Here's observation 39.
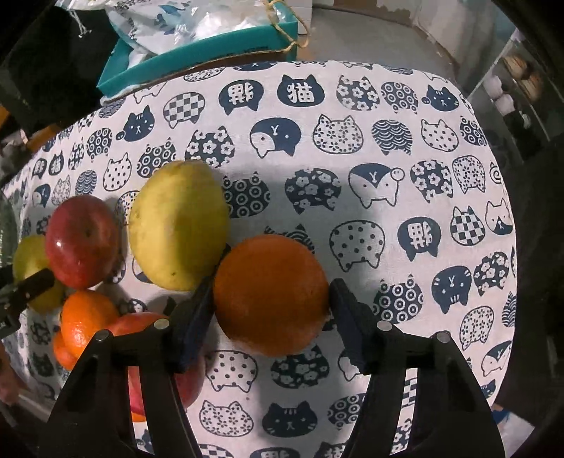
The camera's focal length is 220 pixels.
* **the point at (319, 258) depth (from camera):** 148 millimetres
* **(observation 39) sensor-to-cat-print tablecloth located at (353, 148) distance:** 157 millimetres
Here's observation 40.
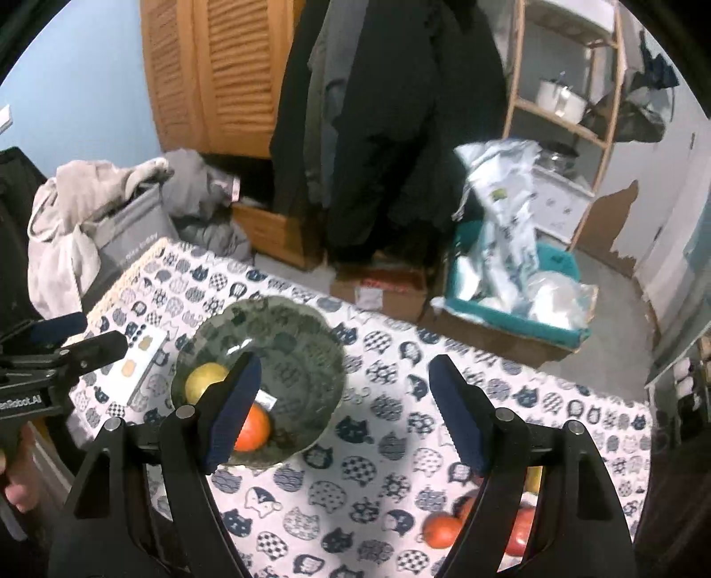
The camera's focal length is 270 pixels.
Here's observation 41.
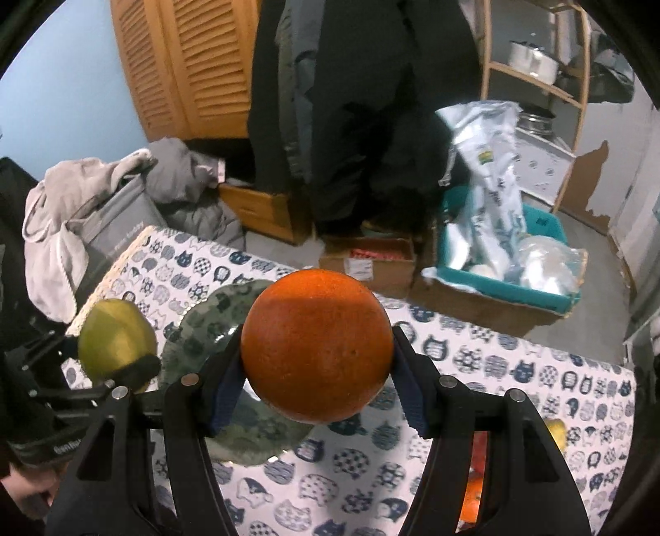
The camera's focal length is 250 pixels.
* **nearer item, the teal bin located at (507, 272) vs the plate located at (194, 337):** the plate
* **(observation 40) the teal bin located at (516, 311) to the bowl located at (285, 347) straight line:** 458 millimetres
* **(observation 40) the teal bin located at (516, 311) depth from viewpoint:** 490 millimetres
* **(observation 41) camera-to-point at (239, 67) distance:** 482 millimetres
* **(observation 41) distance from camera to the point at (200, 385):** 72 millimetres
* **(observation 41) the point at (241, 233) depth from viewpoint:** 992 millimetres
